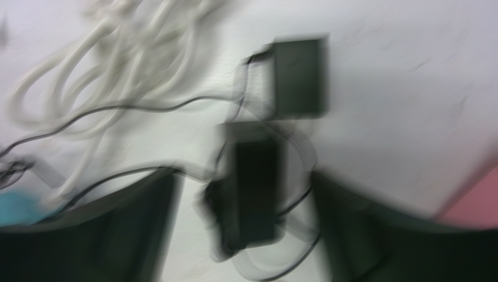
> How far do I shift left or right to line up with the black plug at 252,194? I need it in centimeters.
0.6 cm to the right
